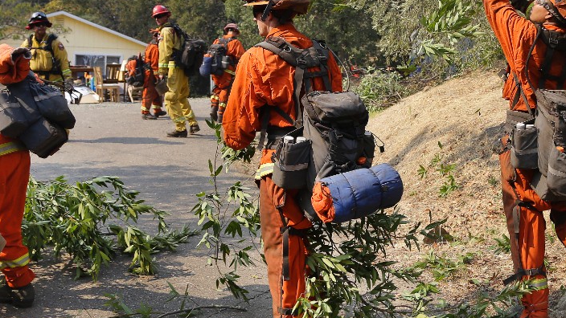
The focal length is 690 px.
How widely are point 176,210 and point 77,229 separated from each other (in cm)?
193

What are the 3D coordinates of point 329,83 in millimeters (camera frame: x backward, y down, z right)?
(-4076, -443, 271)

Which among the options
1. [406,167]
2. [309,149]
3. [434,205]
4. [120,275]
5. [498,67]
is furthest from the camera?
[498,67]

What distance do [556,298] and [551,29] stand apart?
73.3 inches

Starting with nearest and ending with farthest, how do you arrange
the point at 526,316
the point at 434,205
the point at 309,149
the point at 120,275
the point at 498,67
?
the point at 309,149, the point at 526,316, the point at 120,275, the point at 434,205, the point at 498,67

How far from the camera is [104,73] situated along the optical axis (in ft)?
125

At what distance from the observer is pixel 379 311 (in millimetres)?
4353

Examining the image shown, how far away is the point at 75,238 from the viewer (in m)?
5.56

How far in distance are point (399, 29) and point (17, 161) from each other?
10.9m

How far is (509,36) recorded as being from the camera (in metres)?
4.37

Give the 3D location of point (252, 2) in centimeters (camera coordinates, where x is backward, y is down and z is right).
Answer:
(-414, -94, -19)

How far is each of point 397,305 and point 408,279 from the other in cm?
63

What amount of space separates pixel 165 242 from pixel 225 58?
22.3 feet

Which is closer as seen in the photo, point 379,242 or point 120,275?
point 379,242

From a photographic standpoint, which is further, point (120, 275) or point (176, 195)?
point (176, 195)

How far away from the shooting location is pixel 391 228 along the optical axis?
13.7 feet

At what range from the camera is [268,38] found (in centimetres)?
403

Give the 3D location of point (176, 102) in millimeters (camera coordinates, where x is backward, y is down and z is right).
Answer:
(-12427, -1022, -1922)

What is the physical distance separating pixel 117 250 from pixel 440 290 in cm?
269

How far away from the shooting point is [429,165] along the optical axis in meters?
8.19

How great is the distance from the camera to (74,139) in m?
12.4

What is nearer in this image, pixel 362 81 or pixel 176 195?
pixel 176 195

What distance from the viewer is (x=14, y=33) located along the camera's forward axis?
33.3 m
